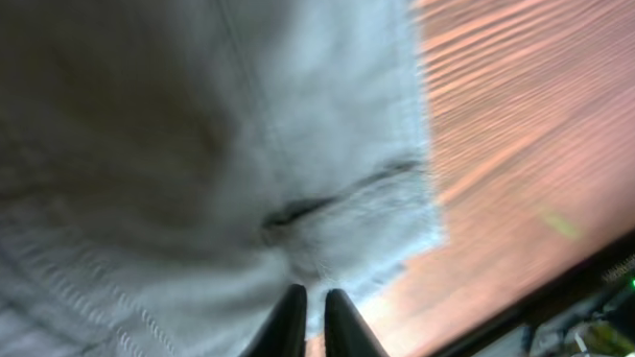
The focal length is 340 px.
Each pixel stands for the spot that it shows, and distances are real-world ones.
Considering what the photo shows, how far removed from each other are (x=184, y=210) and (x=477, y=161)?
0.467ft

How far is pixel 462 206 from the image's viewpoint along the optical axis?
0.629 ft

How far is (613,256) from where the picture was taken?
12.48 inches

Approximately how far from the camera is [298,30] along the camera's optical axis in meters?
0.105

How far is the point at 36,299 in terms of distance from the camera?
119 mm

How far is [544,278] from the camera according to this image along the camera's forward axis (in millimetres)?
308

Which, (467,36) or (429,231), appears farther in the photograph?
(429,231)

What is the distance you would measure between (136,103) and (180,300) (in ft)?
0.285

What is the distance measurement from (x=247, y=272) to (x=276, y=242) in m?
0.019

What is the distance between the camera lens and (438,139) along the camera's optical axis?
6.09 inches

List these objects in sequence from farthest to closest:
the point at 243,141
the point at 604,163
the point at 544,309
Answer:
the point at 544,309 > the point at 604,163 > the point at 243,141

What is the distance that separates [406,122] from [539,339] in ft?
0.994

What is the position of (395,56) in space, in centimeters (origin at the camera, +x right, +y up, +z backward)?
(2.8, 4.4, -12.3)

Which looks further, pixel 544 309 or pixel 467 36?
pixel 544 309

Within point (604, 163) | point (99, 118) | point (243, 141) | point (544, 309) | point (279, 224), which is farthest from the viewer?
point (544, 309)

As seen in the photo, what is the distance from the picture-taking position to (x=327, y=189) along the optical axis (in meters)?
0.143

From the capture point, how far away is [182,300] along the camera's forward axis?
145 mm

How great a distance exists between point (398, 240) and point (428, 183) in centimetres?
3.4

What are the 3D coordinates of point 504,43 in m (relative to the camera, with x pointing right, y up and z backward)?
(0.078, 0.056, -0.140)

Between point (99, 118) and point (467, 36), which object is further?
point (467, 36)

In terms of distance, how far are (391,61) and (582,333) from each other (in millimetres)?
349

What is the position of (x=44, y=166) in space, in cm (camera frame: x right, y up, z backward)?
(-8.0, 0.4, -9.8)

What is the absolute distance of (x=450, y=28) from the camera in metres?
0.126
